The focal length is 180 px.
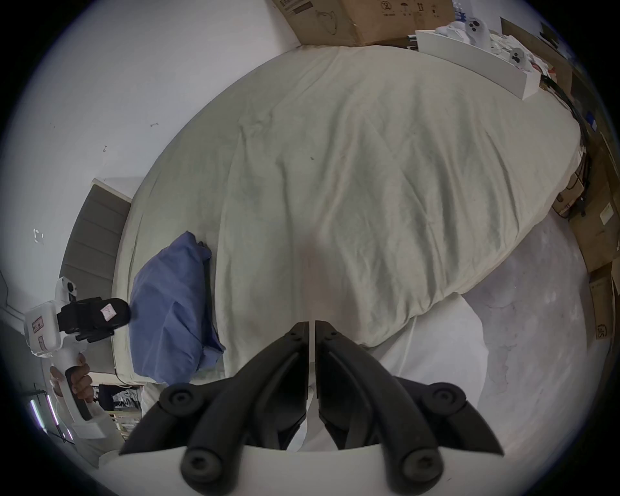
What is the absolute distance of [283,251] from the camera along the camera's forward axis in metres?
0.169

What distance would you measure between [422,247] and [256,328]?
0.516ft

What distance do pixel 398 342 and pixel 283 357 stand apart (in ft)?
0.317

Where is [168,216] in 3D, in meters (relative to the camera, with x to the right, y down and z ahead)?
(-0.312, -0.069, 0.323)

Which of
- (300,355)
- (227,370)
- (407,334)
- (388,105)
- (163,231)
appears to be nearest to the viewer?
(300,355)

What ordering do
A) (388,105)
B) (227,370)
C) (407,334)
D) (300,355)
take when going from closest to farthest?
(300,355) → (407,334) → (227,370) → (388,105)

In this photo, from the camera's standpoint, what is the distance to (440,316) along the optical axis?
11.1cm

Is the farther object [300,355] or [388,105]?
[388,105]

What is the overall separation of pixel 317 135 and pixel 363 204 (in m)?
0.122

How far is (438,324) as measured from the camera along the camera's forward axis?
0.109m

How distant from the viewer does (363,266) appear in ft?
0.444

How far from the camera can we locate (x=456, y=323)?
0.341 ft

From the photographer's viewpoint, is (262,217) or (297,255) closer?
(297,255)

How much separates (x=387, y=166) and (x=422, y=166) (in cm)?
3.4

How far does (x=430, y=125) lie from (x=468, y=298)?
183 mm

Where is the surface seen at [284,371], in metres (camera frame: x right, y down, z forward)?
(-0.010, 0.048, 0.061)

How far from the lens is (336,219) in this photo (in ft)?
0.512

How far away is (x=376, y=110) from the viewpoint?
0.597ft

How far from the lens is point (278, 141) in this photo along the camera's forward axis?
230 millimetres

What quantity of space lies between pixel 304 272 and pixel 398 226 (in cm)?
8.6

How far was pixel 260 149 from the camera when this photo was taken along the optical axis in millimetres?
242

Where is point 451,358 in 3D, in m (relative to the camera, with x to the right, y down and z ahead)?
(0.103, 0.080, 0.091)

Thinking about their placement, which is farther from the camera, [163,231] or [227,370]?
[163,231]
